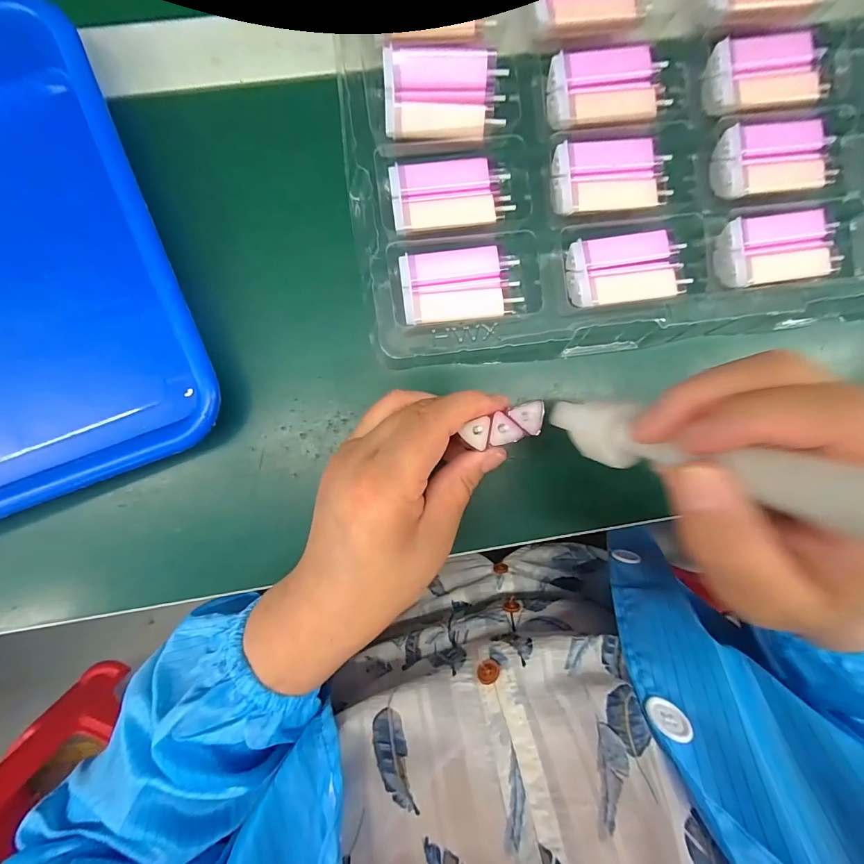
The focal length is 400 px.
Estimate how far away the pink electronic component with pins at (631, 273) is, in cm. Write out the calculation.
Endpoints: (565, 280), (679, 265)
Real size ≈ 6.8 cm
Size in pixels = √((679 - 565)² + (280 - 265)²) = 115 px
Depth = focal length · real size / size in pixels = 400 · 6.8 / 115 = 23.7 cm
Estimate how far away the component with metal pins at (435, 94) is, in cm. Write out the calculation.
Endpoints: (384, 97), (501, 97)
Real size ≈ 6.8 cm
Size in pixels = 501 - 384 = 117 px
Depth = focal length · real size / size in pixels = 400 · 6.8 / 117 = 23.2 cm
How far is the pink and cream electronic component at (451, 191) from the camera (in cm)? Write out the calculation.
Endpoints: (392, 206), (511, 197)
Real size ≈ 6.9 cm
Size in pixels = √((511 - 392)² + (206 - 197)²) = 119 px
Depth = focal length · real size / size in pixels = 400 · 6.9 / 119 = 23.2 cm
